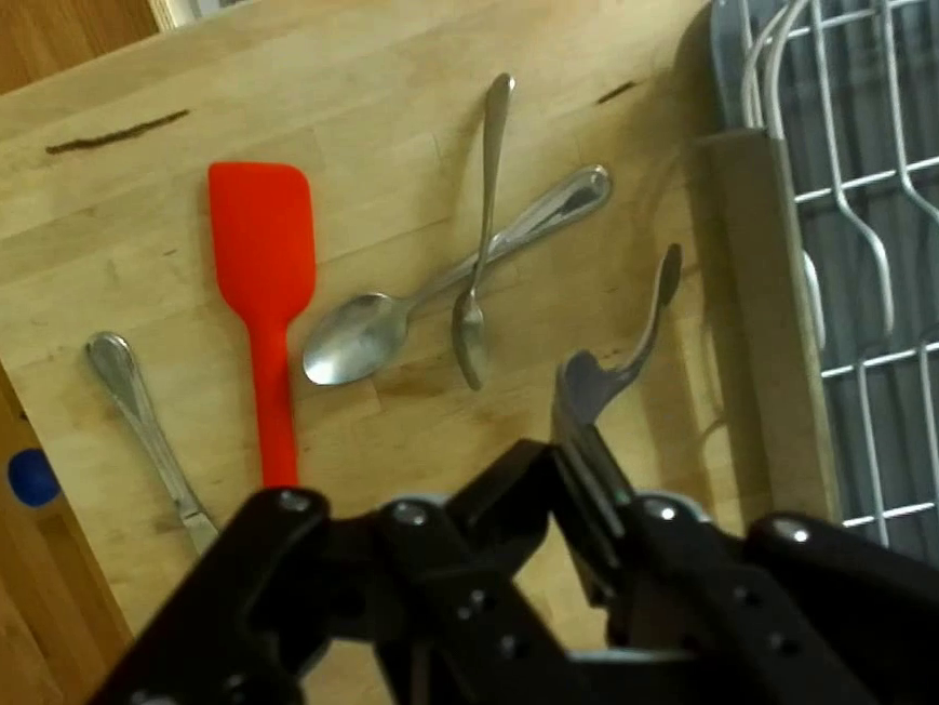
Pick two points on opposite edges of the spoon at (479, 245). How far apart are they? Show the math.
Physical size ~ 16.3 cm
Endpoints: (466, 380), (495, 79)
Apparent size = sqrt((495 - 466)**2 + (380 - 79)**2) = 302 px
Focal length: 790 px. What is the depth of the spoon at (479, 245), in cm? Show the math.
Distance from the camera = focal length * physical size / apparent size = 790 * 16.3 / 302 = 42.6 cm
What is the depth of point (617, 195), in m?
0.429
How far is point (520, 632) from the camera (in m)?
0.091
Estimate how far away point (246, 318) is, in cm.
44.8
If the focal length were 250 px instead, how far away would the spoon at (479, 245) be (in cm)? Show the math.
Distance from the camera = focal length * physical size / apparent size = 250 * 16.3 / 302 = 13.5 cm
